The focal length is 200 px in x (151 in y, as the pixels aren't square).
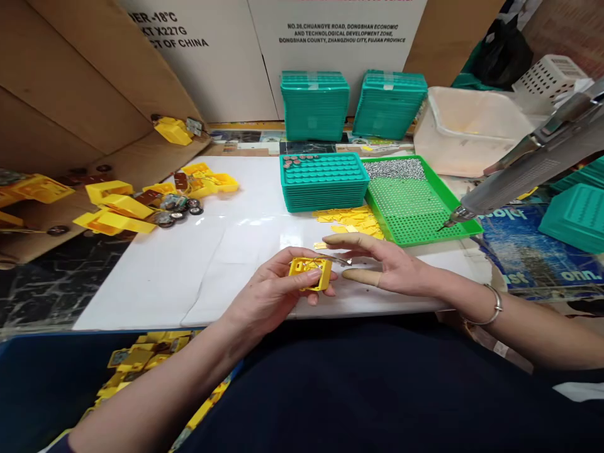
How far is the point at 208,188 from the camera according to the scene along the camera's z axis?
1.243 ft

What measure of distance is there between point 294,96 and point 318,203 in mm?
280

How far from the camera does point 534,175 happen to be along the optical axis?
0.408 feet

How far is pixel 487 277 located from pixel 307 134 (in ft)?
1.660

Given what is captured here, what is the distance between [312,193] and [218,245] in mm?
181

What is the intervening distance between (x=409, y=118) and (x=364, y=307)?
51.2 cm

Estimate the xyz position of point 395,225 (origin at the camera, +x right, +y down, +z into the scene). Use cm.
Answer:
(15.7, -0.1, 31.0)

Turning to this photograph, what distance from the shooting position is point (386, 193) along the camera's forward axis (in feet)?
1.161

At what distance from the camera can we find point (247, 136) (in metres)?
0.507

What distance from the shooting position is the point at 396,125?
1.402ft

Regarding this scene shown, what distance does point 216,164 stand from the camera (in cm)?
45.6

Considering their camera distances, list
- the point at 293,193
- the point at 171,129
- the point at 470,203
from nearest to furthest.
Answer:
the point at 470,203, the point at 293,193, the point at 171,129

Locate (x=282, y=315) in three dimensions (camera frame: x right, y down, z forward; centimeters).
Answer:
(-1.9, 12.8, 22.1)

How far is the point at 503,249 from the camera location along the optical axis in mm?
276

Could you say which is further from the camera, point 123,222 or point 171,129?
point 171,129

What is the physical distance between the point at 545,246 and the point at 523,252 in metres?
0.049

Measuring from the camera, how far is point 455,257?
0.279 metres

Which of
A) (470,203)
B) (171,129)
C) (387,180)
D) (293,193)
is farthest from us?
(171,129)

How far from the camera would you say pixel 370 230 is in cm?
31.5

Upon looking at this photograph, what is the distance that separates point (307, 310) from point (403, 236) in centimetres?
20.1

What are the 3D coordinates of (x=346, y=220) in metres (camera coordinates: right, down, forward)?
(0.078, -0.013, 0.330)

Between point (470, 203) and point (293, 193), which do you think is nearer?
point (470, 203)

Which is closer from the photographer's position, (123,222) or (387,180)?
(123,222)
